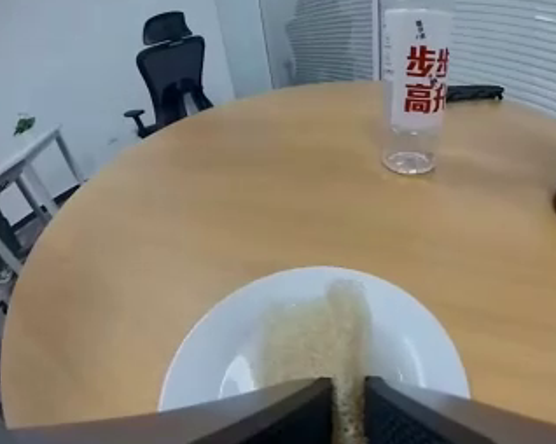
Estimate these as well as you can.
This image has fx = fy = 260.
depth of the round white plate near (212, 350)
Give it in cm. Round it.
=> 15 centimeters
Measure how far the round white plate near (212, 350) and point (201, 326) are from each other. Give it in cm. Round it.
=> 2 centimeters
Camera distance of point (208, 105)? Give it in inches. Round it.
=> 81 inches
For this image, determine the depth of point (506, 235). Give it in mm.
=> 163 millimeters
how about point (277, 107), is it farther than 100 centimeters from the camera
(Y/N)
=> N
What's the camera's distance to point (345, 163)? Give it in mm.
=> 309 millimeters
